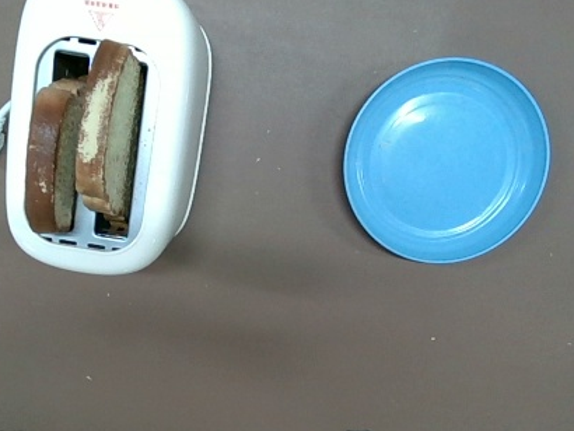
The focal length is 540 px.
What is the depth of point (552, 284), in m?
0.567
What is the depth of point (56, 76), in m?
0.401
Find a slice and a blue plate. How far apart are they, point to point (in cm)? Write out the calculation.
Slice: pixel (109, 126), depth ≈ 32.7 cm
Blue plate: pixel (448, 144), depth ≈ 53.3 cm
Gap in the image plane ≈ 29.2 cm
Depth gap = 53.3 - 32.7 = 20.6 cm
Straight-line distance = √(gap in the image plane² + depth gap²) = √(29.2² + 20.6²) = 35.7 cm
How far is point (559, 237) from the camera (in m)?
0.557
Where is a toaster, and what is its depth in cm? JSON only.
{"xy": [79, 7], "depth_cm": 37.3}
